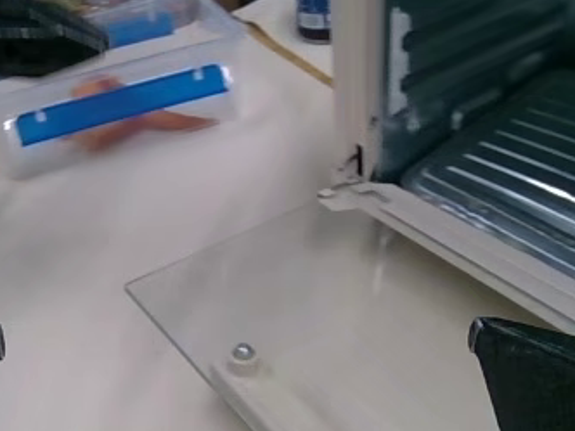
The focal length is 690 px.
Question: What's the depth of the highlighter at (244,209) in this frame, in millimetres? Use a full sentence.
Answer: This image doesn't seem to have a highlighter in it.

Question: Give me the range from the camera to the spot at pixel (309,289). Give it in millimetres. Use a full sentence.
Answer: From the viewpoint of this photo, the spot at pixel (309,289) is 361 millimetres away.

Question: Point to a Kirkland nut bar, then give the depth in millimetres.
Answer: I don't see any Kirkland nut bar in this image.

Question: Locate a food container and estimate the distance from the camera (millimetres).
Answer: (122,106), 476 millimetres

